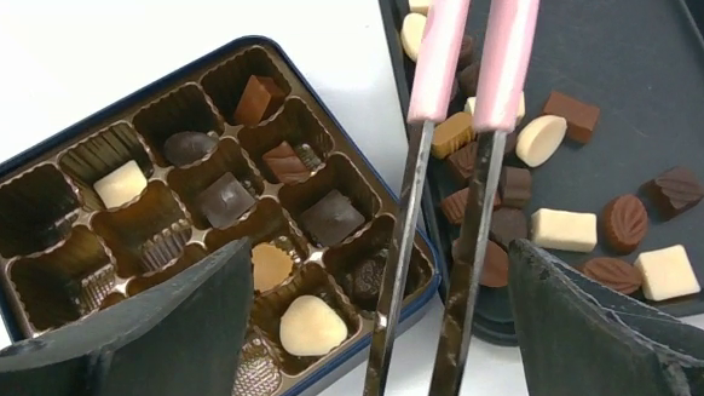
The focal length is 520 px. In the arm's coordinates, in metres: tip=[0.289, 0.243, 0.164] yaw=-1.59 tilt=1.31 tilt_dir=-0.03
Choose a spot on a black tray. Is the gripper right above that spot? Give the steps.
Black tray: at (645, 49)
Spot straight below the gripper: (374, 318)
Offset right in the picture ≈ 0.191 m
Offset up in the picture ≈ 0.197 m
Picture right, in the arm's axes = (cos(yaw), sin(yaw)) = (cos(-1.59), sin(-1.59)) = (-0.019, -1.000)
Picture up, in the arm's axes = (-sin(yaw), cos(yaw)) = (1.000, -0.019)
Move = offset right × picture right + offset up × picture up = 0.191 × (-0.019, -1.000) + 0.197 × (1.000, -0.019) = (0.193, -0.195) m
Target = tip + move = (0.289, 0.243) + (0.193, -0.195) = (0.482, 0.048) m
Distance to move = √(0.193² + (-0.195)²) = 0.274 m
Lined up (within 0.02 m)? 0.274 ≥ 0.02, so no
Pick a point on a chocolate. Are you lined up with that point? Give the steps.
Chocolate: at (674, 191)
Spot straight below the gripper: (374, 318)
Offset right in the picture ≈ 0.178 m
Offset up in the picture ≈ 0.079 m
Picture right, in the arm's axes = (cos(yaw), sin(yaw)) = (cos(-1.59), sin(-1.59)) = (-0.019, -1.000)
Picture up, in the arm's axes = (-sin(yaw), cos(yaw)) = (1.000, -0.019)
Move = offset right × picture right + offset up × picture up = 0.178 × (-0.019, -1.000) + 0.079 × (1.000, -0.019) = (0.076, -0.180) m
Target = tip + move = (0.289, 0.243) + (0.076, -0.180) = (0.365, 0.063) m
Distance to move = √(0.076² + (-0.180)²) = 0.195 m
Lined up (within 0.02 m)? 0.195 ≥ 0.02, so no
